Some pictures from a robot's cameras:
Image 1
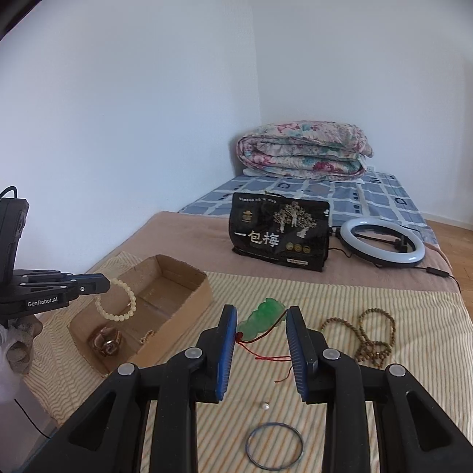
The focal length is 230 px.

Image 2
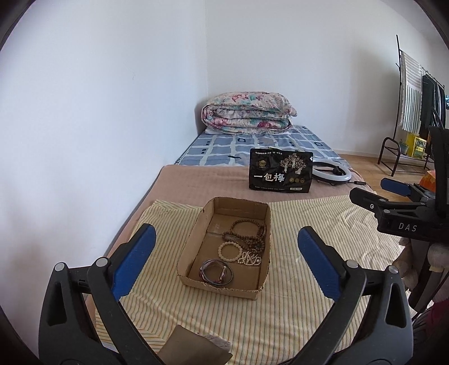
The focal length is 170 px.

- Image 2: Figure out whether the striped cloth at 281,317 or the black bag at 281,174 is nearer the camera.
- the striped cloth
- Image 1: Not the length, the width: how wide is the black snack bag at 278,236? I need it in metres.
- approx. 0.152 m
